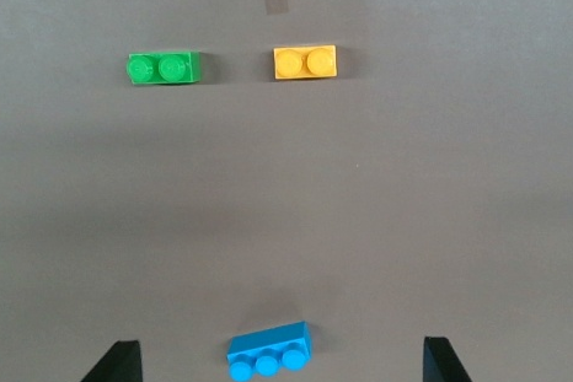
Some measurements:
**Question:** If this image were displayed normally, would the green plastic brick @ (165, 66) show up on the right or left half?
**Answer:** Left.

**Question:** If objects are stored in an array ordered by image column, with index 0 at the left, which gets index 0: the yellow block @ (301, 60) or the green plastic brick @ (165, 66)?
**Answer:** The green plastic brick.

